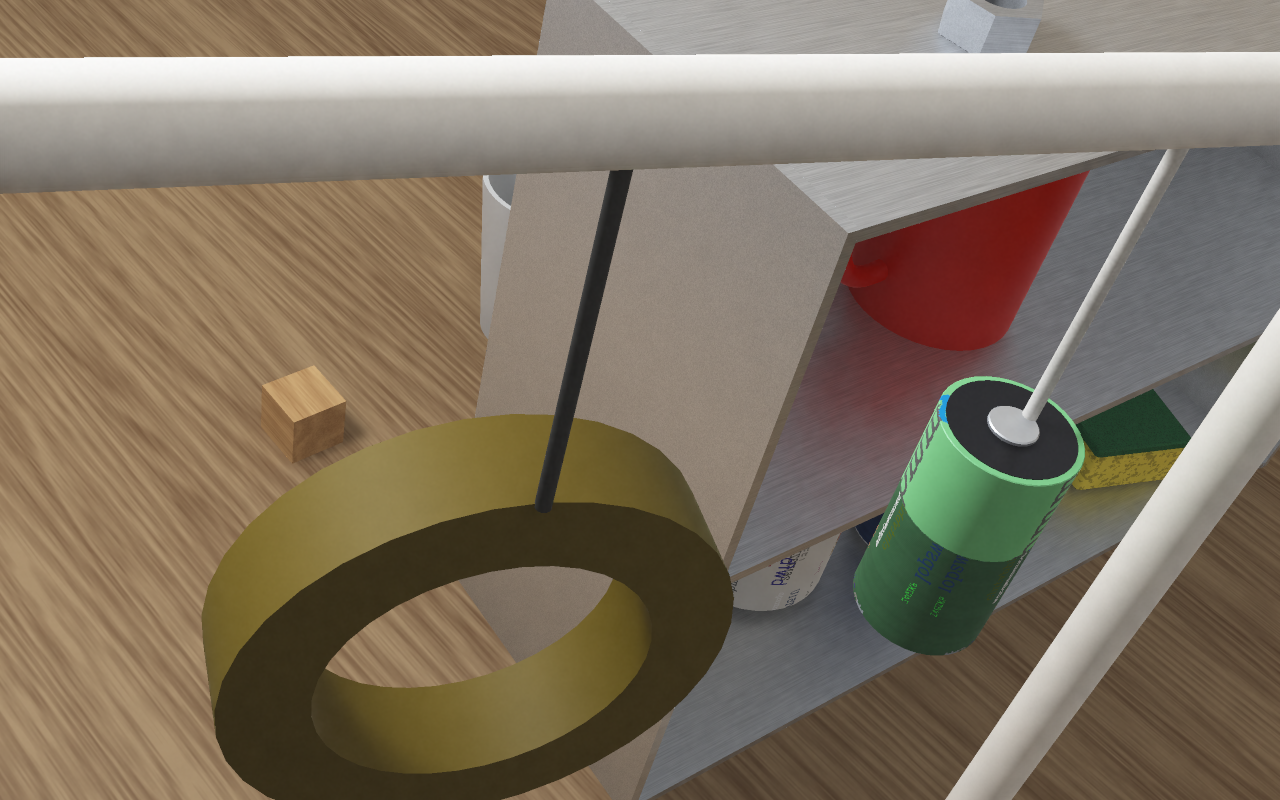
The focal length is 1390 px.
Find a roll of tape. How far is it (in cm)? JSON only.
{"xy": [435, 537], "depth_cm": 26.4}
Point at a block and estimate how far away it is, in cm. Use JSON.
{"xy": [303, 413], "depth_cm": 71.8}
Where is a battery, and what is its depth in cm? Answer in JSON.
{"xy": [965, 514], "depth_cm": 29.8}
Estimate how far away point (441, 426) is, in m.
0.277
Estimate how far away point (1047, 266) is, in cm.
70.6
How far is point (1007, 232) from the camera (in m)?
0.593
